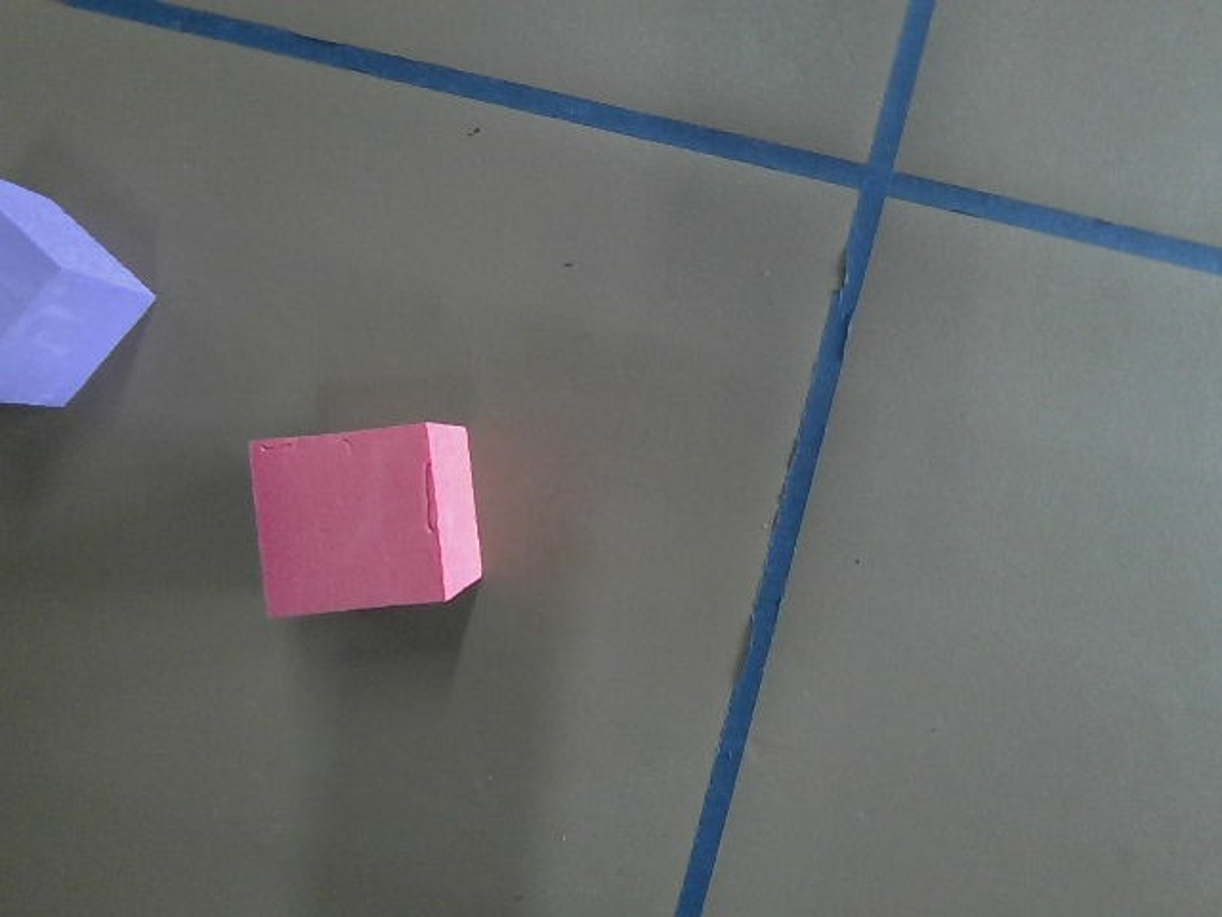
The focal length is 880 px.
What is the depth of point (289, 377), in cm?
35.9
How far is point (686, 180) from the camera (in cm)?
35.2
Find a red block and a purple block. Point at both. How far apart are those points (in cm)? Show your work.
Red block: at (361, 518), depth ≈ 29.3 cm
Purple block: at (58, 298), depth ≈ 31.1 cm
Offset across the image ≈ 13.7 cm
Depth offset = 31.1 − 29.3 = 1.8 cm
Total distance = √(offset across the image² + depth offset²) = √(13.7² + 1.8²) = 13.8 cm
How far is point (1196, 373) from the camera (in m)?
0.348
